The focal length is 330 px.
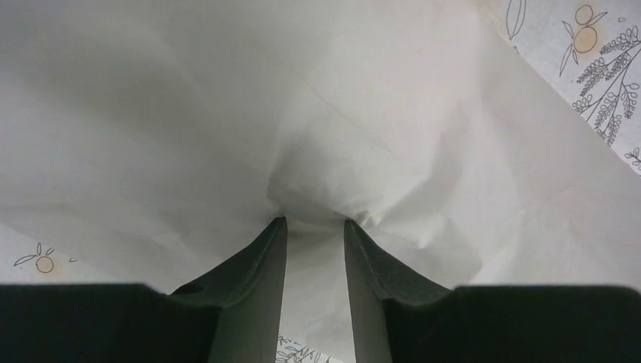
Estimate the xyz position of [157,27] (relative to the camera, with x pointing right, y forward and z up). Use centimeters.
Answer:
(-6.8, 13.2, 6.5)

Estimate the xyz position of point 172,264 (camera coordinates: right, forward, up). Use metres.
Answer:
(-0.073, 0.158, -0.039)

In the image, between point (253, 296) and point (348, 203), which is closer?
point (253, 296)

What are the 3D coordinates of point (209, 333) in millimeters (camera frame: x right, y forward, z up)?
(-17, 49, -23)

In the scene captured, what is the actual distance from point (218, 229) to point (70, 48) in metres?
0.10

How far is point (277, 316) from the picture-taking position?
0.12m

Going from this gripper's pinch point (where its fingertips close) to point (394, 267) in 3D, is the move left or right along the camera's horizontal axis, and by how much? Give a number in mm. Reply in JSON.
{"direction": "right", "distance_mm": 23}

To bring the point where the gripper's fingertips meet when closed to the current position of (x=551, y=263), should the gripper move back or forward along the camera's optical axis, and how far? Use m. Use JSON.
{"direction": "forward", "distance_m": 0.022}

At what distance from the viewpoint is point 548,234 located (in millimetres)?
167

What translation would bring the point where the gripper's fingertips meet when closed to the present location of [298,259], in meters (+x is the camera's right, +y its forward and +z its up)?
(-0.010, 0.011, -0.018)

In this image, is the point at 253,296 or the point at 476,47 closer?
the point at 253,296

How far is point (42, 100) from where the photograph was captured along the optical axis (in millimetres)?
136

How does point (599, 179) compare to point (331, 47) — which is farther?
point (599, 179)

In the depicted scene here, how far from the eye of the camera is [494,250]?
0.547 feet

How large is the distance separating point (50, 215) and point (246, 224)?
90 mm

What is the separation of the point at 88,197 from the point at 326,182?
109 mm

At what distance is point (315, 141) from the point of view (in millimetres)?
147

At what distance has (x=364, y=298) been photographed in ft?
0.29

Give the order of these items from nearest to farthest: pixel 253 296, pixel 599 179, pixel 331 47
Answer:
pixel 253 296 < pixel 331 47 < pixel 599 179

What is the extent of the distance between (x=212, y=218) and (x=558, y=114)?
0.17 metres

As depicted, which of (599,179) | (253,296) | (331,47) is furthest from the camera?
(599,179)

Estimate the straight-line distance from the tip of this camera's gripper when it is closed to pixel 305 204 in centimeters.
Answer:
1.2

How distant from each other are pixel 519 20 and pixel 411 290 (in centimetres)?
13.9

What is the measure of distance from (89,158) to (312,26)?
0.11m

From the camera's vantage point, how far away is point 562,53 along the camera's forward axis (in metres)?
0.15

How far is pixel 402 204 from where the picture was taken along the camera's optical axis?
157 mm

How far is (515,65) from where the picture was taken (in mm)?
148
